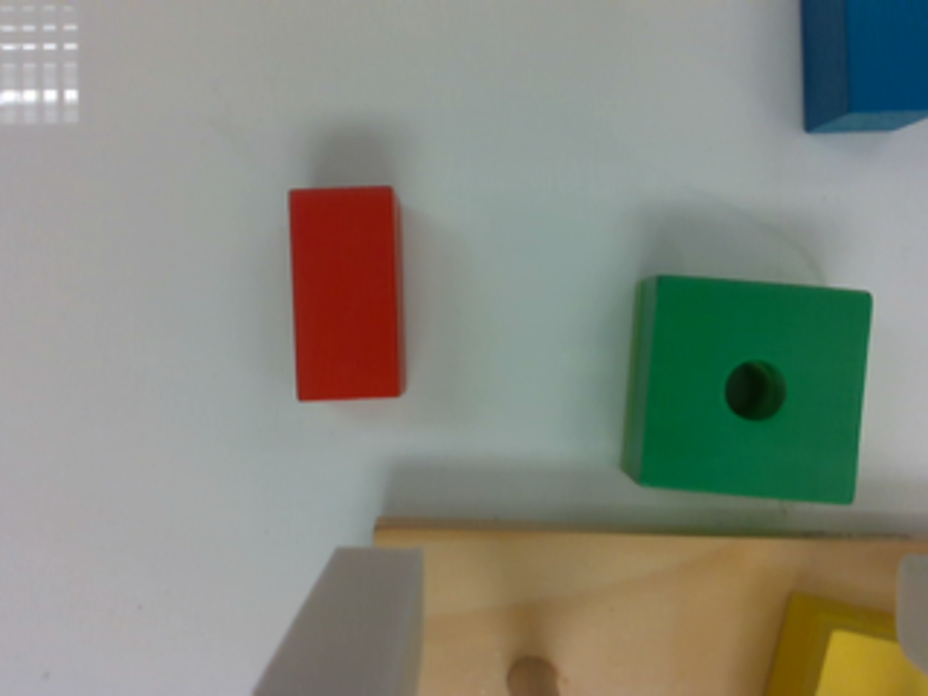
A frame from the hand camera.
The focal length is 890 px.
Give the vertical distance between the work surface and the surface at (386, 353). Roughly 3.0 cm
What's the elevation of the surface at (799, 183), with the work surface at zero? Roughly 0.0 cm
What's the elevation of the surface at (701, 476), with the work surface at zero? Roughly 2.9 cm
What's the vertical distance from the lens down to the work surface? Roughly 27.7 cm
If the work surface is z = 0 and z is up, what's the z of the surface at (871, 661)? Roughly 4.6 cm
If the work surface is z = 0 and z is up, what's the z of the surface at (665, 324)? Roughly 2.9 cm
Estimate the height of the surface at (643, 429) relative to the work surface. Roughly 2.7 cm
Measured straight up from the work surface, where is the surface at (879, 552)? Roughly 1.6 cm
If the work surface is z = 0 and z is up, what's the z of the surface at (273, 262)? Roughly 0.0 cm
